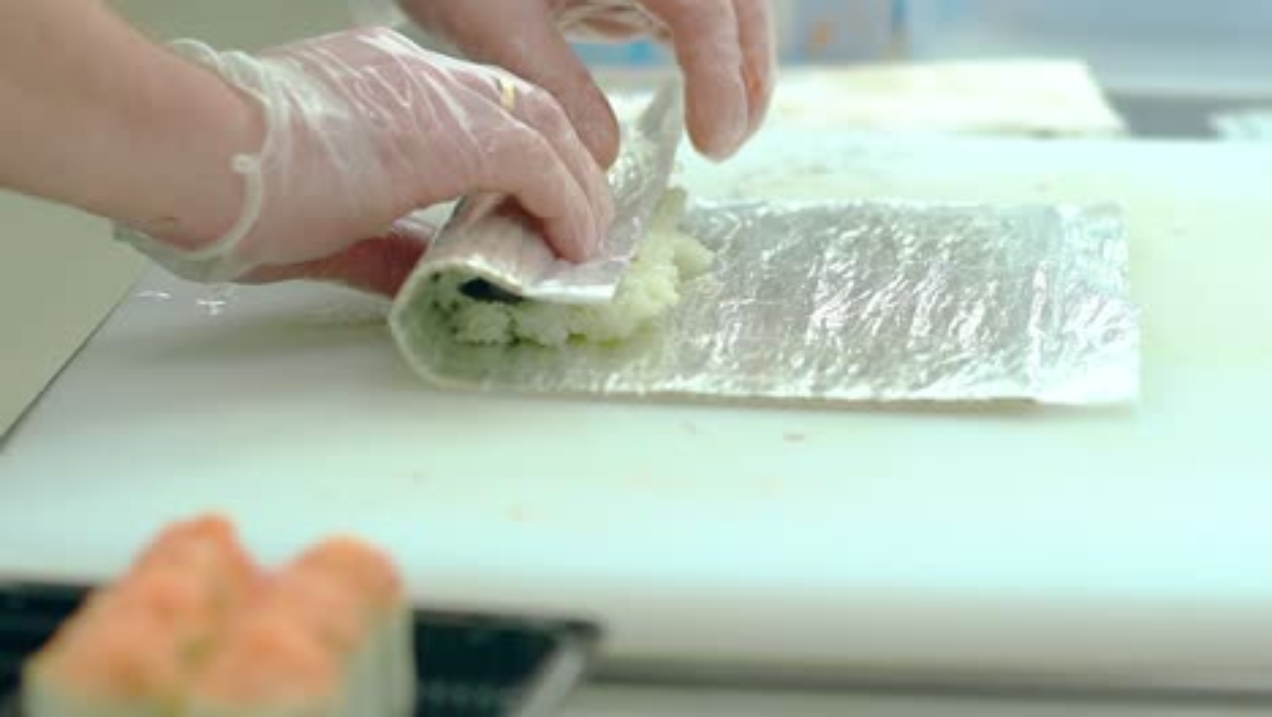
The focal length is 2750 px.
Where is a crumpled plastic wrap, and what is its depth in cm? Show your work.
Pixel: (816, 305)
Edge pixels: (398, 305), (1132, 305)
Apparent span = 1132 - 398 = 734 px
Real span ≈ 24.4 cm
Depth = focal length · real span / apparent span = 2750 · 24.4 / 734 = 91.4 cm
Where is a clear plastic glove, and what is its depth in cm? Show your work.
Pixel: (384, 161)
Edge pixels: (129, 237), (580, 145)
Apparent span = √((580 - 129)² + (237 - 145)²) = 460 px
Real span ≈ 14.6 cm
Depth = focal length · real span / apparent span = 2750 · 14.6 / 460 = 87.3 cm
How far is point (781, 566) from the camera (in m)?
0.77
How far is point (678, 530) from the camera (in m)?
0.78
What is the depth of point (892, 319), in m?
0.92
